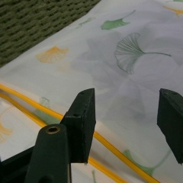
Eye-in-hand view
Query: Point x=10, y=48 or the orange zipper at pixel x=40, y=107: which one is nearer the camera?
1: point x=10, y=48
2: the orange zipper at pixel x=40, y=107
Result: 2
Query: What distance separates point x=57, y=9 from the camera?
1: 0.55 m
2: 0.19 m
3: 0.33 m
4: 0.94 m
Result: 3
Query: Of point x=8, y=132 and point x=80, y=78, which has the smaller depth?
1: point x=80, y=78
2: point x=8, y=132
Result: 2
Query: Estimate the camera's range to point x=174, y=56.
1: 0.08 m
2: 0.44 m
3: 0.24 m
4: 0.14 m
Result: 3
